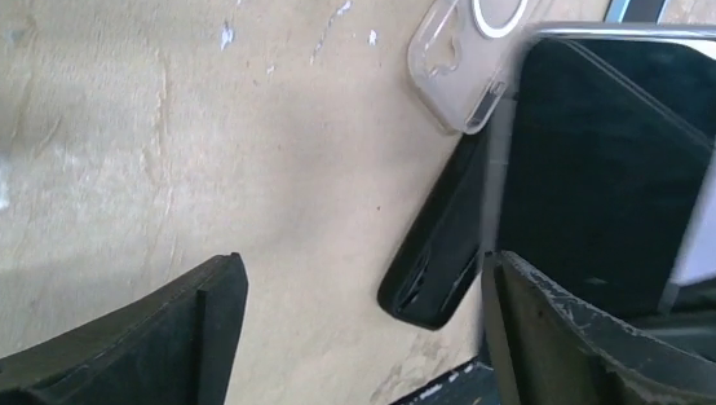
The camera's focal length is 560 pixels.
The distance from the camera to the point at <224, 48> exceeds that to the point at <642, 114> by 0.041 m.
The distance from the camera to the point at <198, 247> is 0.219 m.
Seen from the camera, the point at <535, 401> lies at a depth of 0.102 m.
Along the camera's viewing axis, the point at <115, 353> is 0.084 m out.
